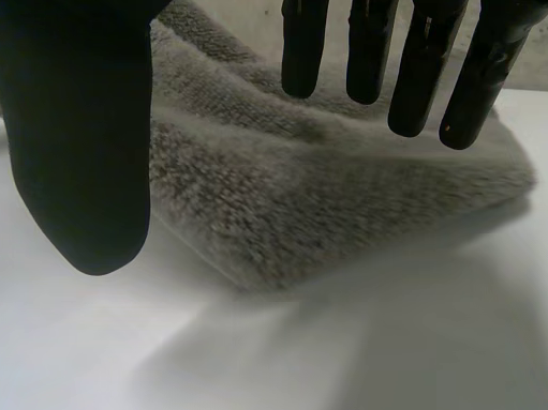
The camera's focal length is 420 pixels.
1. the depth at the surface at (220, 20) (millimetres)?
Approx. 757 millimetres
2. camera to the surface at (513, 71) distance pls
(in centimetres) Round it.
Approx. 55 centimetres
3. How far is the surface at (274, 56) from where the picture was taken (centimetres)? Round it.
Approx. 73 centimetres
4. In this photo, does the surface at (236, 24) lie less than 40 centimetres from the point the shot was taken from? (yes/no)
No
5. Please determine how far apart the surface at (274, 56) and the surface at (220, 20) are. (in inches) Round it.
Approx. 5 inches
